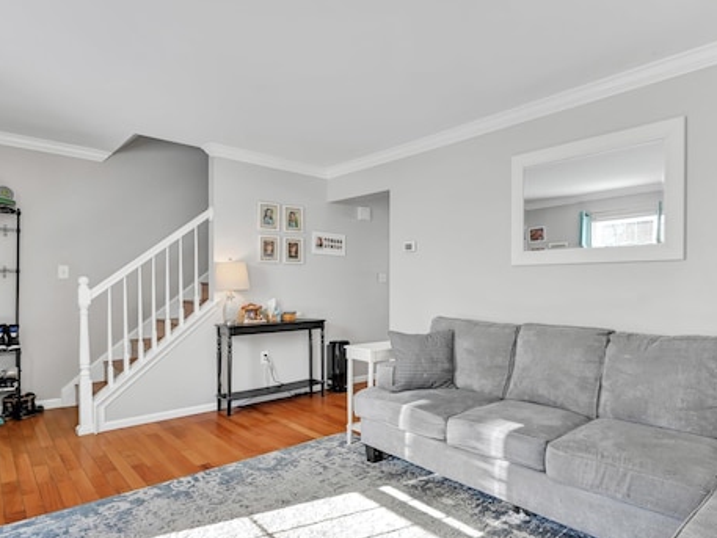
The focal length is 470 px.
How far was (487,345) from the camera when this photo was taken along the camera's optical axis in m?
3.05

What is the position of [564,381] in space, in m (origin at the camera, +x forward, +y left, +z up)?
(2.59, -1.18, -0.65)

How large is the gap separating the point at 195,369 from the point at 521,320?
287 centimetres

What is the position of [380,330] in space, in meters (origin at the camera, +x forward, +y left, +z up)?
(5.72, -0.28, -0.75)

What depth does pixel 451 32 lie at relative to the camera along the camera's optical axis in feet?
7.68

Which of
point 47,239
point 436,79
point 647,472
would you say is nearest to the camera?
point 647,472

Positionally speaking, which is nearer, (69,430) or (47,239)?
(69,430)

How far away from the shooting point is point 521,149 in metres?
3.30

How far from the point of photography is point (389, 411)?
282 cm

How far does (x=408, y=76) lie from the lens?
9.35ft

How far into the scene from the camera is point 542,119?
319 cm

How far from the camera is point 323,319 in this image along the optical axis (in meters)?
5.18

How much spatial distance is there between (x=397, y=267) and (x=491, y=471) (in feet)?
7.40

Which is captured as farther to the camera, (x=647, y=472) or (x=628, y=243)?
(x=628, y=243)

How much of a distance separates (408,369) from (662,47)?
7.60ft

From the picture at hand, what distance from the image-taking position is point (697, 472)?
5.44ft

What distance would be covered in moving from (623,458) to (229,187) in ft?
12.8

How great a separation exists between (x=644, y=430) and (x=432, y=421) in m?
1.05

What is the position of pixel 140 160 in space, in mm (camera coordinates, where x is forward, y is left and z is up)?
(5120, 2217, 1104)

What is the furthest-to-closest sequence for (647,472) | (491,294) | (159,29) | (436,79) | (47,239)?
(47,239) > (491,294) > (436,79) > (159,29) > (647,472)

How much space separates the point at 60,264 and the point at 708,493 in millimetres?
5095

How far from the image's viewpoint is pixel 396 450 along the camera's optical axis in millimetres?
2835

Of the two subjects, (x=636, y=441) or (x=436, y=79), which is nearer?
(x=636, y=441)
